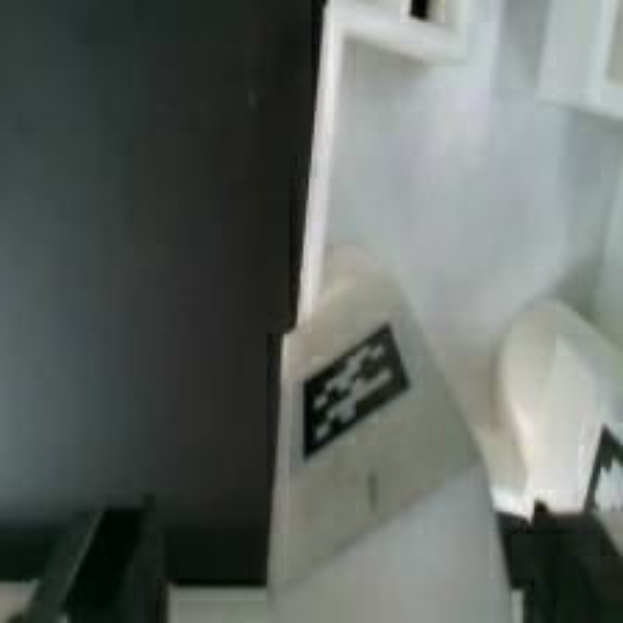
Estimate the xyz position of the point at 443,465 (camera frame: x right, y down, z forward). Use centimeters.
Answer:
(1.8, 1.3, 6.3)

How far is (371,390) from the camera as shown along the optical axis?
86 millimetres

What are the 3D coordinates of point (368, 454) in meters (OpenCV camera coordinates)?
(0.009, 0.014, 0.073)

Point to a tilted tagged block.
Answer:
(362, 418)

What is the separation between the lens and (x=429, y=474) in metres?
0.063

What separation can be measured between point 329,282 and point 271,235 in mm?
22

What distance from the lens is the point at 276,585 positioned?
62 mm

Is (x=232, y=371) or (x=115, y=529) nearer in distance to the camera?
(x=115, y=529)

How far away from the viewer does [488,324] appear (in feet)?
0.504

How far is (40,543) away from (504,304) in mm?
173

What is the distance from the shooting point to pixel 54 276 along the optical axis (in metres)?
0.146

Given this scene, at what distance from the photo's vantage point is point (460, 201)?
147 millimetres

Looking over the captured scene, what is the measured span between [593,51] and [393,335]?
0.091 metres

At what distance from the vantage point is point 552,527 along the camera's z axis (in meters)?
0.074

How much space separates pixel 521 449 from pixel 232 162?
0.343 feet

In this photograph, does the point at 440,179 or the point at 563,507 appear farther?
the point at 440,179

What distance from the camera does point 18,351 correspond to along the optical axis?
14.9 centimetres

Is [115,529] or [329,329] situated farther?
[329,329]
